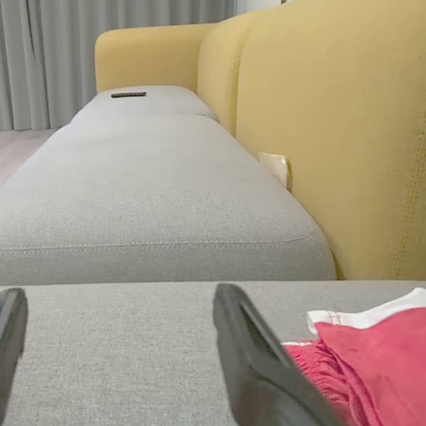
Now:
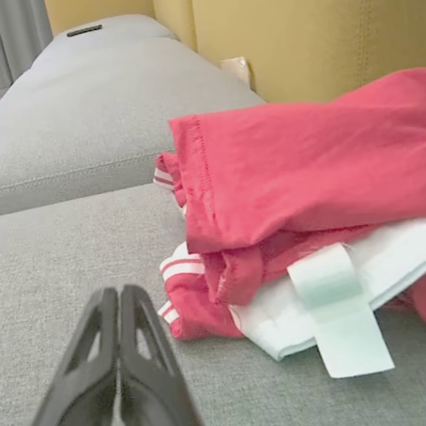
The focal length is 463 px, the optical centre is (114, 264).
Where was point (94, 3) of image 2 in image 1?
[140, 68]
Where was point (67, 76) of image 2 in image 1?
[107, 141]
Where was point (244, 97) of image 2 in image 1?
[282, 199]
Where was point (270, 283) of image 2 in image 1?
out of view
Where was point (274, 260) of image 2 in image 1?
out of view
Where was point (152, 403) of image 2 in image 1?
on the gripper
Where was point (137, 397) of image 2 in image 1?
on the gripper
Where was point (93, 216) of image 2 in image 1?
[123, 316]
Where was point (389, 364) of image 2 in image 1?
out of view
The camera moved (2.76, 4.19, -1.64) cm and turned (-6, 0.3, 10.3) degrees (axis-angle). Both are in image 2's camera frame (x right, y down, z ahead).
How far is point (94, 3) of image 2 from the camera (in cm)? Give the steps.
Match in image 1: (140, 68)
Lens distortion: small
Without the rotation = (140, 68) rotated by (6, -0.3, -10.3) degrees = (97, 7)
Disparity in y = 7 - 3 = 4 px, too small to triangulate
Estimated depth ≈ 259.9 cm
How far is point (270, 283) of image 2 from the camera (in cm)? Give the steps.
Match in image 1: out of view, so can't triangulate
Estimated depth ≈ 22.1 cm
